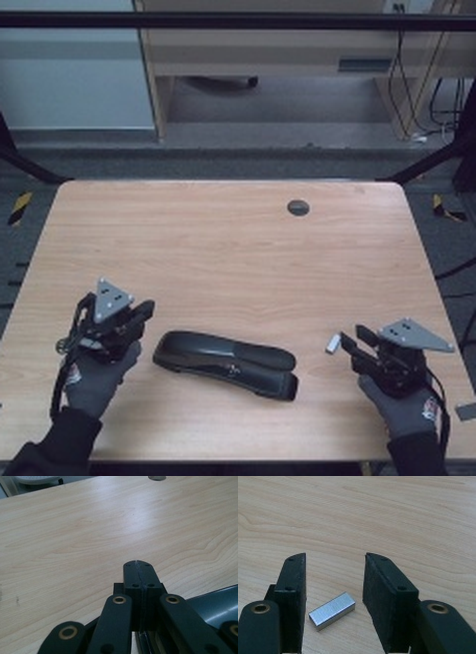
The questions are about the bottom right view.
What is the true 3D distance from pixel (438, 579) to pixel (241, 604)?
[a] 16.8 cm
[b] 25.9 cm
a
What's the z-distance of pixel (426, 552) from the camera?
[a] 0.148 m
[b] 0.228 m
b
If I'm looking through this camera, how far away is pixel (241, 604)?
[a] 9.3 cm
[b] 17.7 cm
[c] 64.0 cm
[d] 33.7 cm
b
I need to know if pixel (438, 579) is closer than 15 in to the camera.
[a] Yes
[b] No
a
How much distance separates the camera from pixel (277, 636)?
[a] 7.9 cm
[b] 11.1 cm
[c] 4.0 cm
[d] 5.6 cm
d
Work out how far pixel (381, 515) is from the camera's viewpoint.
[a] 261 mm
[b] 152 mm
a
